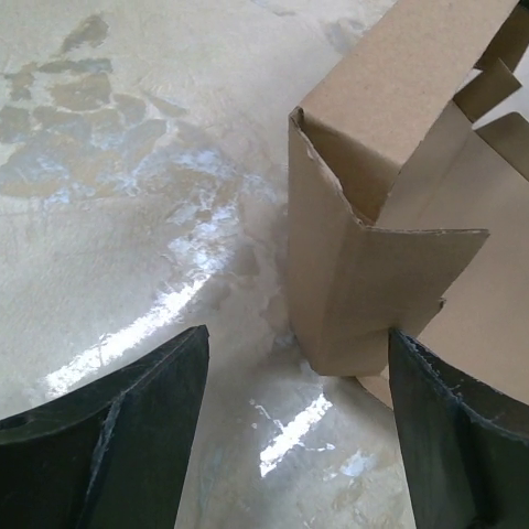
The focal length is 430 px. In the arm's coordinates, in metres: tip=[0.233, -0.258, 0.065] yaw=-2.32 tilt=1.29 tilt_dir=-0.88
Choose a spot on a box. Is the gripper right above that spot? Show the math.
Box: at (384, 254)
Going straight down, the gripper lands at: (250, 369)
Gap right in the image ≈ 0.001 m
Gap up in the image ≈ 0.008 m
Image right, in the arm's axes = (cos(yaw), sin(yaw)) = (cos(-2.32), sin(-2.32)) = (-0.681, -0.732)
Image up, in the arm's axes = (-sin(yaw), cos(yaw)) = (0.732, -0.681)
Move = gap right × image right + gap up × image up = 0.001 × (-0.681, -0.732) + 0.008 × (0.732, -0.681) = (0.005, -0.006) m
Goal = tip + move = (0.233, -0.258) + (0.005, -0.006) = (0.238, -0.264) m
Length of the move = √(0.005² + (-0.006)²) = 0.008 m
Lined up (within 0.02 m)? 0.008 < 0.02, so yes
